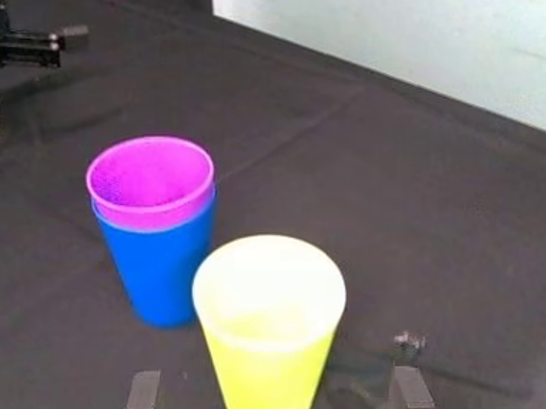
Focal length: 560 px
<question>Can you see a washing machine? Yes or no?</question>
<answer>No.</answer>
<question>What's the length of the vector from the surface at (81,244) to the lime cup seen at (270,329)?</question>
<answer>0.166 m.</answer>
